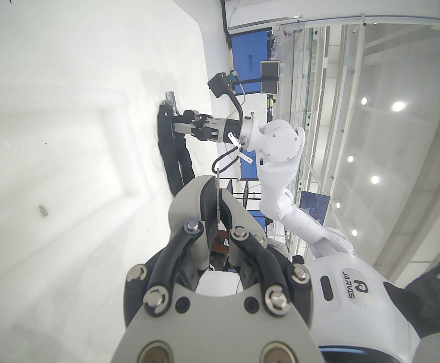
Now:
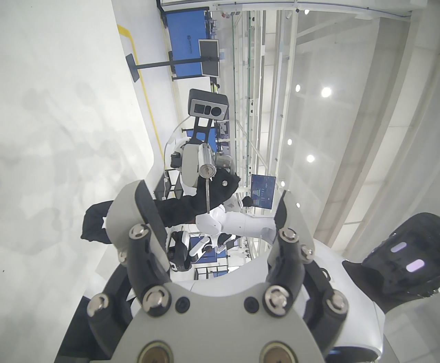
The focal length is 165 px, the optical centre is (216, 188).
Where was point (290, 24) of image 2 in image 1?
[356, 36]
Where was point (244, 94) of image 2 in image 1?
[301, 106]
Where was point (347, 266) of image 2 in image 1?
[388, 287]
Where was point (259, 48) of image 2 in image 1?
[321, 61]
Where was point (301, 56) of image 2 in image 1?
[369, 67]
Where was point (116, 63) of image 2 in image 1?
[202, 98]
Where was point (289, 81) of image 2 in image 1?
[354, 93]
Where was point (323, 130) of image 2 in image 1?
[393, 148]
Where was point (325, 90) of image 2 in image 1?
[397, 104]
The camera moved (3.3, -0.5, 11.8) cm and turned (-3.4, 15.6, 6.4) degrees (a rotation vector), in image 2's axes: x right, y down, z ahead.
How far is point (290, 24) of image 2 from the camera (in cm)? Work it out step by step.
Same point in image 1: (356, 36)
Lens distortion: too large to triangulate
Depth: about 356.6 cm
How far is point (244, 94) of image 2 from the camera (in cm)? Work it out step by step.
Same point in image 1: (301, 106)
Lens distortion: small
Corrected for the turn = (301, 106) rotated by (3.4, -15.6, -6.4) degrees = (243, 95)
Shift in x = 243 - 244 = -1 px, too small to triangulate
Depth: about 484.0 cm
